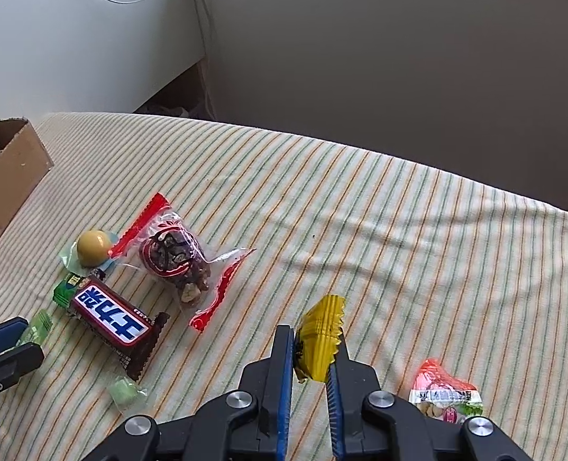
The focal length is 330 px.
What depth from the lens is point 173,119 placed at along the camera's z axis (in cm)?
30.4

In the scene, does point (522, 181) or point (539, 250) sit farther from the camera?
point (522, 181)

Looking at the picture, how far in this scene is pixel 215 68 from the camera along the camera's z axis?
0.74m

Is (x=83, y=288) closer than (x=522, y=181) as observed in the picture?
Yes

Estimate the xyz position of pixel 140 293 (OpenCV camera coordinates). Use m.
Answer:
(-0.091, 0.039, 0.191)

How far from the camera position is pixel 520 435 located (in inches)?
4.42

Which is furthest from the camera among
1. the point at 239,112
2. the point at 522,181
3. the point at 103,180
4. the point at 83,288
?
the point at 239,112

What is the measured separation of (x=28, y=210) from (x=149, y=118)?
161 mm

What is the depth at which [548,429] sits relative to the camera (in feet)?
0.36

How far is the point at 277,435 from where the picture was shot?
0.07 meters

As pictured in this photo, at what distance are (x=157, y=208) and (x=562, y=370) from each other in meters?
0.28

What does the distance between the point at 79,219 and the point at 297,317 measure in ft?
0.66

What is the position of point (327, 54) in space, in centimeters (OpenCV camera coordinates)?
(8.2, -35.7, 58.7)

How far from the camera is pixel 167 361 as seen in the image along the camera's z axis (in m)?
0.16

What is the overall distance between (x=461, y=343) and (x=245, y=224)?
0.498 ft

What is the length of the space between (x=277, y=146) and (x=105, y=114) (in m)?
0.24

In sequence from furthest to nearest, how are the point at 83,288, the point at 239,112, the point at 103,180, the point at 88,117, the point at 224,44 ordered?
the point at 239,112 → the point at 224,44 → the point at 88,117 → the point at 103,180 → the point at 83,288

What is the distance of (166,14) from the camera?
553mm

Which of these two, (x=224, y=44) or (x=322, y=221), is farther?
(x=224, y=44)

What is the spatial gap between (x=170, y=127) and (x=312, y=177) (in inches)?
6.15

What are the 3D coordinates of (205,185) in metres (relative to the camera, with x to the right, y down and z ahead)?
(-0.059, -0.034, 0.240)

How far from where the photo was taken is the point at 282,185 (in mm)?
231

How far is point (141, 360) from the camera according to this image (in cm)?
15.2
